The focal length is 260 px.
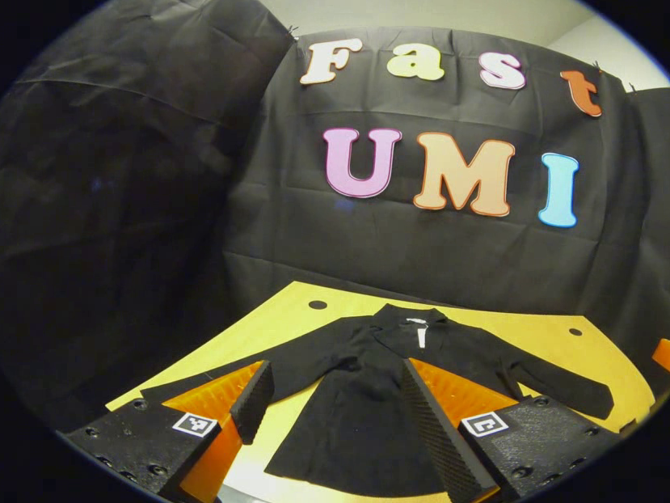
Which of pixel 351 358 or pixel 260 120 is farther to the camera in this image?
pixel 260 120

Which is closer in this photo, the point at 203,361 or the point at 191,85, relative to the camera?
the point at 203,361

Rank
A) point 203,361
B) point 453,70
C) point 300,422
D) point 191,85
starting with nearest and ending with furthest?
point 300,422, point 203,361, point 191,85, point 453,70

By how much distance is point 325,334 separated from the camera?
530 mm

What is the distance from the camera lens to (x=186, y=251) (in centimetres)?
75.1

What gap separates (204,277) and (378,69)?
1.15 metres

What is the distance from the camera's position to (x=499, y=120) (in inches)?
24.86

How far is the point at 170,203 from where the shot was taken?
620 mm

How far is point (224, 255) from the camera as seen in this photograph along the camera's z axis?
1.01m

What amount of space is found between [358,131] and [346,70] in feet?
1.15

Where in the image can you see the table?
(550, 336)

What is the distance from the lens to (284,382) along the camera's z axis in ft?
1.20

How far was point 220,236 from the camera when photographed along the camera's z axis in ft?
3.13

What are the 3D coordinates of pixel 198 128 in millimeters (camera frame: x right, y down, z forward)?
(-430, -430, 629)

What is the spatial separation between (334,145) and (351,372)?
33.84 inches

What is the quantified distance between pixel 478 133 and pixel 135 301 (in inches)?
46.99

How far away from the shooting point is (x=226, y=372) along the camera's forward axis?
0.36 m

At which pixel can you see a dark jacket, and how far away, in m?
(356, 425), 0.284 m

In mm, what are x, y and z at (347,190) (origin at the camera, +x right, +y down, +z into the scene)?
(44, -252, 910)
